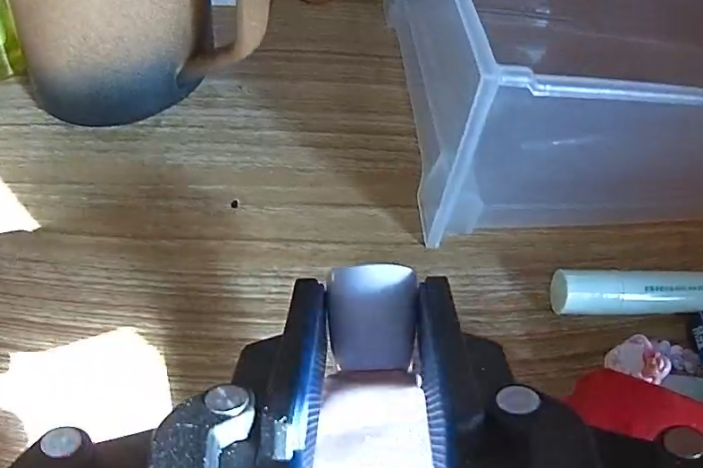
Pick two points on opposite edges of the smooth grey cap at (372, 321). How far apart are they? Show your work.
True size ≈ 2.3 cm
Edge pixels: (372, 264), (372, 372)
Size in the image = 372 − 264 = 108 px
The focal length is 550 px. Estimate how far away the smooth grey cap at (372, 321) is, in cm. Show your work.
Distance from the camera = focal length × true size ÷ size in the image = 550 × 2.3 ÷ 108 = 11.7 cm
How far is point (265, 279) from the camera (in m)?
0.175
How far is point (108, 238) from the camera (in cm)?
17.6
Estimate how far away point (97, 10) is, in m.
0.166
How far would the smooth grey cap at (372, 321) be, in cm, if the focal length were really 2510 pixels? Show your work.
Distance from the camera = focal length × true size ÷ size in the image = 2510 × 2.3 ÷ 108 = 53.5 cm
